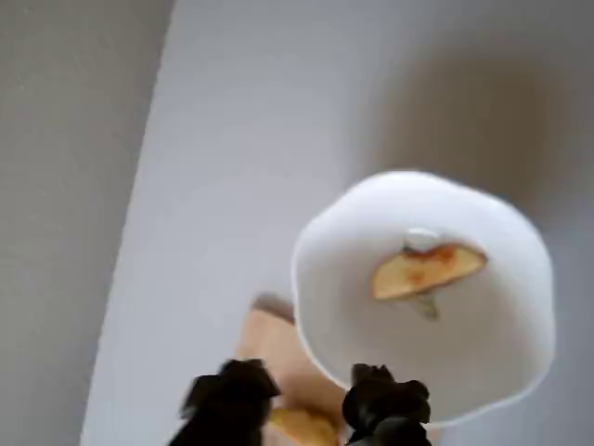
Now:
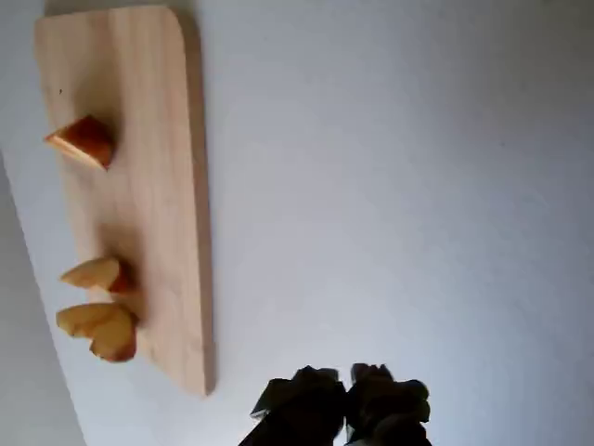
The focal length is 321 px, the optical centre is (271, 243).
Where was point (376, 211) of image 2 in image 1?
out of view
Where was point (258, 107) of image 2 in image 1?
[500, 432]
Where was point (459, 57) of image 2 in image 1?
out of view
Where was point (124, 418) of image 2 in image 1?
out of view
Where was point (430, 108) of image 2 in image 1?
out of view
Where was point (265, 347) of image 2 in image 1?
out of view
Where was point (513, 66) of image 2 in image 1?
out of view
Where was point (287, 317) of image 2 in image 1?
out of view
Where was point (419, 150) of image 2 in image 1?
out of view
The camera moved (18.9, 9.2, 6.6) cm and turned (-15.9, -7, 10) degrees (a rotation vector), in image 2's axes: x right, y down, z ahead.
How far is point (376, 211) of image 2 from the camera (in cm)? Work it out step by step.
In image 1: out of view, so can't triangulate
Estimated depth: about 12.5 cm
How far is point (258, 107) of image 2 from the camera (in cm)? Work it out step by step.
In image 1: (500, 432)
Lens distortion: small
With the camera's turn undone = (500, 432) rotated by (15.9, 7, -10) degrees = (559, 296)
Shift in x = 559 - 258 = 301 px
Pixels from centre = 559 - 271 = 288 px
Depth = (focal length * move right - pixels from centre * move ahead) / shift = (321 * 18.9 - 288 * 6.6) / 301 = (6066.9 - 1900.8) / 301 = 4166.1 / 301 = 13.8 cm
